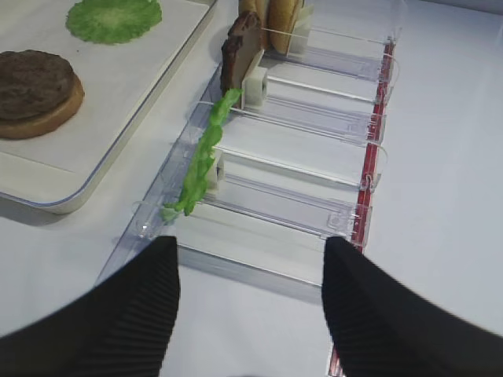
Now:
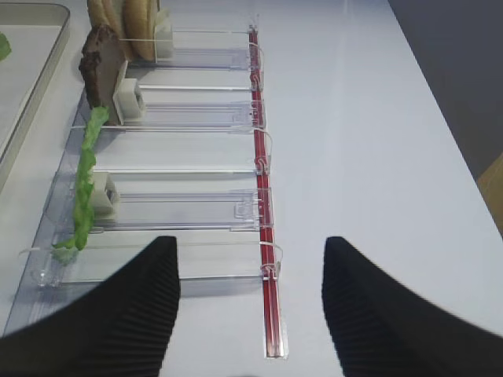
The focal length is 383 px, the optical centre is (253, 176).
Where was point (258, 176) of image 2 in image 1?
[361, 191]
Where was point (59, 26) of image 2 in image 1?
[207, 5]
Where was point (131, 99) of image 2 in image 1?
[258, 87]
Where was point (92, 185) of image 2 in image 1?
[213, 160]
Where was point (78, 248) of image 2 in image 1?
[185, 213]
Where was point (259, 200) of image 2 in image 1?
[356, 216]
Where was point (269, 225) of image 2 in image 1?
[361, 244]
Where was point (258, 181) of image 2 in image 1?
[359, 196]
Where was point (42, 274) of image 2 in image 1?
[144, 226]
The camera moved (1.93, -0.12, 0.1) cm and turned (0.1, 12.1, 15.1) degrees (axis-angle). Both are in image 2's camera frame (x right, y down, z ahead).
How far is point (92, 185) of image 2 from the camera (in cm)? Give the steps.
Same point in image 1: (213, 160)
Lens distortion: small
Corrected for the turn = (213, 160) rotated by (-0.1, -12.1, -15.1) degrees = (126, 182)
Disparity in x = 126 − 92 = 34 px
Pixels from centre = 126 − 253 = -127 px
Depth = (focal length × move right − pixels from centre × move ahead) / disparity = (383 × 1.93 − (-127) × 0.1) / 34 = (739.19 − (-12.7)) / 34 = 751.89 / 34 = 22.1 cm
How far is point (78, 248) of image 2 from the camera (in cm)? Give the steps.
Same point in image 1: (185, 213)
Lens distortion: small
Corrected for the turn = (185, 213) rotated by (-0.1, -12.1, -15.1) degrees = (111, 244)
Disparity in x = 111 − 78 = 33 px
Pixels from centre = 111 − 253 = -142 px
Depth = (focal length × move right − pixels from centre × move ahead) / disparity = (383 × 1.93 − (-142) × 0.1) / 33 = (739.19 − (-14.2)) / 33 = 753.39 / 33 = 22.8 cm
